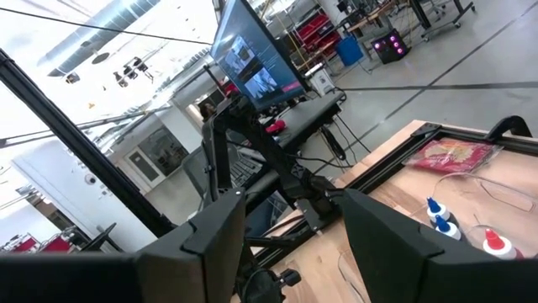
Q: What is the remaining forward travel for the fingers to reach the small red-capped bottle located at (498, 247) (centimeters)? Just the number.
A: 16.0
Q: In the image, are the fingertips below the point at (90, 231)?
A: no
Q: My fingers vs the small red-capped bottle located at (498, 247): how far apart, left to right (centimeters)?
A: 25.3 to the right
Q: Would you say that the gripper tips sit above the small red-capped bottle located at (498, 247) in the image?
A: yes
